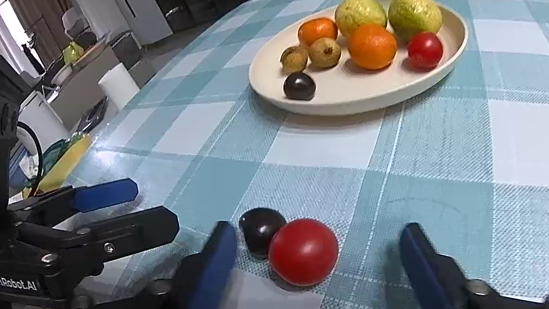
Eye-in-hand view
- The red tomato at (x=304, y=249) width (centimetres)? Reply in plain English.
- About 3.0 cm across.
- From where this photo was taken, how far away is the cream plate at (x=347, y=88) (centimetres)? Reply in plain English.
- The cream plate at (x=347, y=88) sits about 23.5 cm away.
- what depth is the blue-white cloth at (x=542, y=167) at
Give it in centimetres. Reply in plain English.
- Somewhere near 13.4 cm.
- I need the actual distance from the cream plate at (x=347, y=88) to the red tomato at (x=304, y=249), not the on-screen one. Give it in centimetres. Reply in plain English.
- It comes to 15.0 cm.
